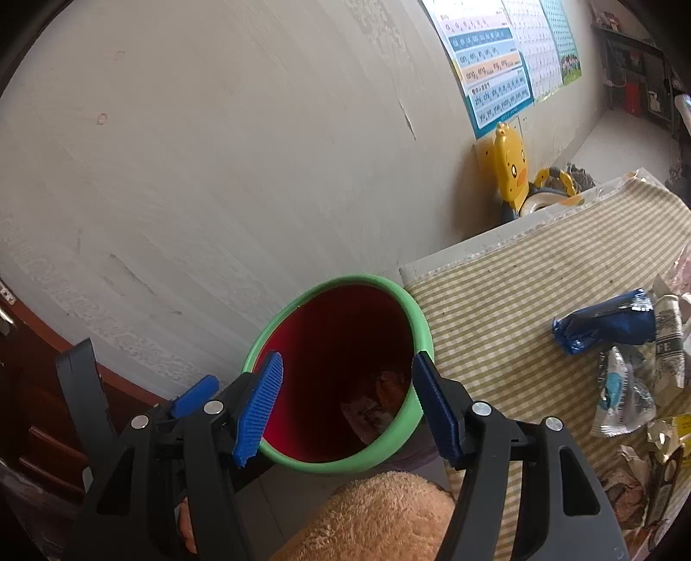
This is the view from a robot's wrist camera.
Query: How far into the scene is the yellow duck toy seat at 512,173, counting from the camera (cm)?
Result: ~53.5 cm
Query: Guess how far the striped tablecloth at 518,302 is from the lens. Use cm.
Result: ~23.9 cm
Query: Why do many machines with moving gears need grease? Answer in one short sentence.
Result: Grease reduces friction and wear between the gears.
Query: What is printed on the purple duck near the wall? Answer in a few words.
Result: The duck is yellow, not purple
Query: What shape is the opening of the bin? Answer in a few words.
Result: Round
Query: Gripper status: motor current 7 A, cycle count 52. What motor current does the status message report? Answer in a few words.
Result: 7 A
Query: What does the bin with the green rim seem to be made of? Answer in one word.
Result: Plastic
